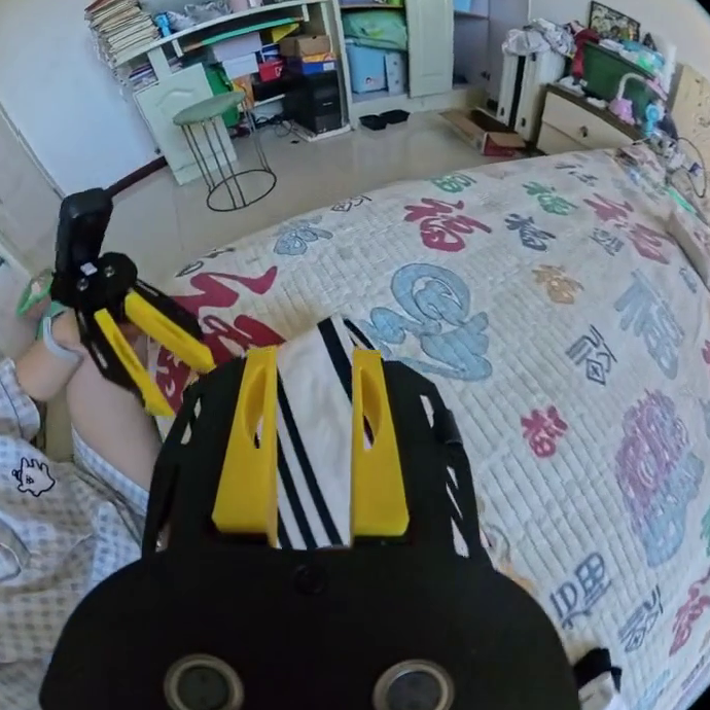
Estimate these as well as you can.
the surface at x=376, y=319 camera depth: 295 mm
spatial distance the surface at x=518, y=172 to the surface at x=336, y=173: 1002 mm
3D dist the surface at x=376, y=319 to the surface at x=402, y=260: 90 mm
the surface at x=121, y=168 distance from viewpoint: 1406 mm
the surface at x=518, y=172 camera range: 455 mm
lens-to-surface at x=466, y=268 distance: 324 mm
